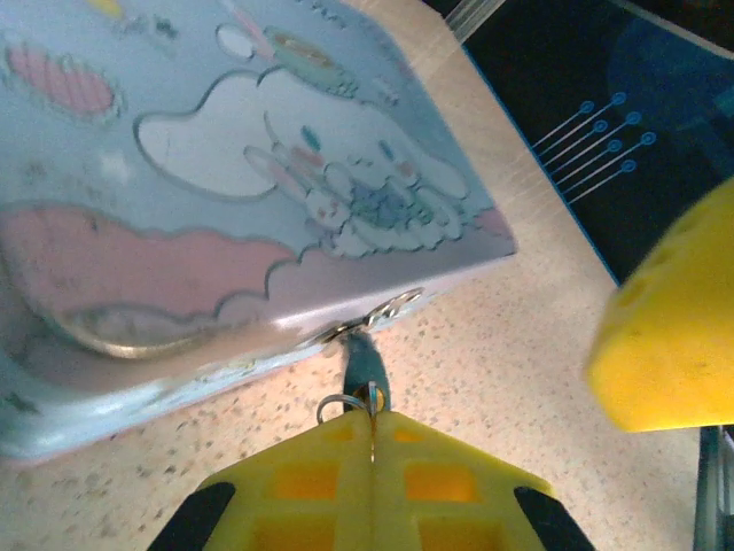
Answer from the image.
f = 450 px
Input: Camera-to-padlock at column 367, row 365 range? Reply in plain English.
Output: About 10.9cm from the camera.
Input: Camera-to-speckled table at column 516, row 346 range? Reply in plain English.
Output: About 31.1cm from the camera.
Input: Camera-to-key at column 373, row 402 range? Reply in plain English.
Output: About 9.8cm from the camera.
Input: Camera-to-pale blue cartoon tin at column 231, row 195 range? Reply in plain English.
Output: About 8.7cm from the camera.
Input: Camera-to-point at column 254, row 230 range? Reply in plain English.
Output: About 8.6cm from the camera.
